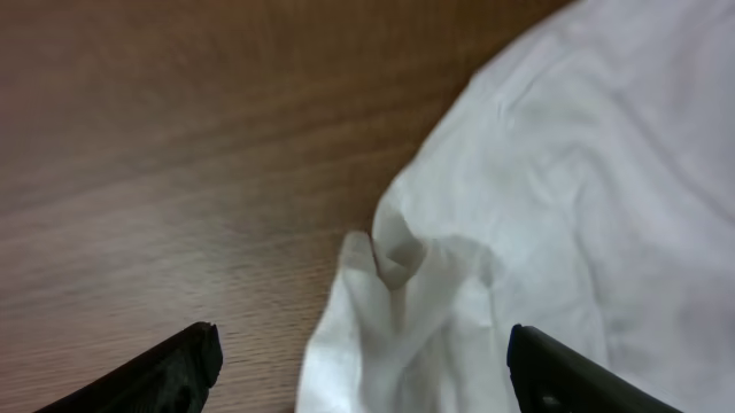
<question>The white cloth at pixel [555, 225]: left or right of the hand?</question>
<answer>right</answer>
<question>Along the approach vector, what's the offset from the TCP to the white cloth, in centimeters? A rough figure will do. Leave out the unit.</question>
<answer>5</answer>
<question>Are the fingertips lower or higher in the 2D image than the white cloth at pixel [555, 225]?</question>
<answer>lower</answer>
